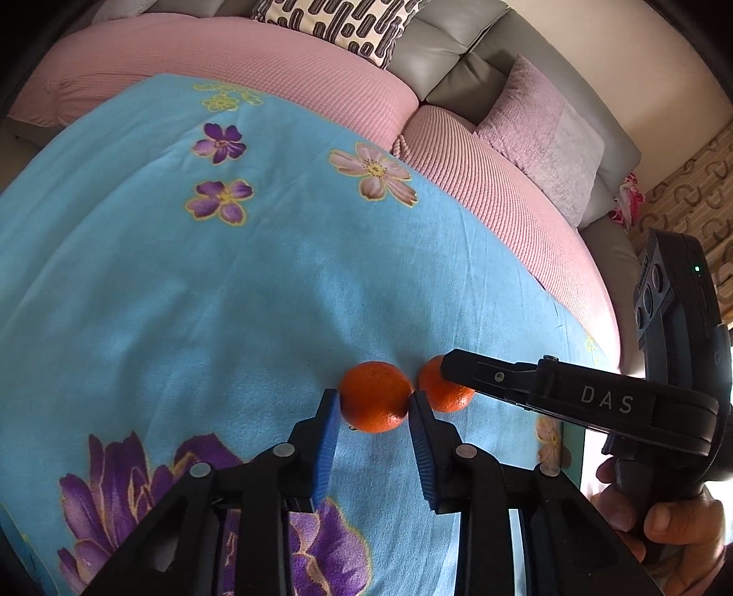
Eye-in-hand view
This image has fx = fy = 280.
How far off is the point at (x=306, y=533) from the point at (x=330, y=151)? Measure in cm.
26.9
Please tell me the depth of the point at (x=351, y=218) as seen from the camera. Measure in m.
0.191
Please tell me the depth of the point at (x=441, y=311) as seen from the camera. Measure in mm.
203
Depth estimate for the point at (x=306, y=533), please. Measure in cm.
10.0
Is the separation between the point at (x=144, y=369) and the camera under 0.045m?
Nope.
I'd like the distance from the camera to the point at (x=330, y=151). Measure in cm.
21.0
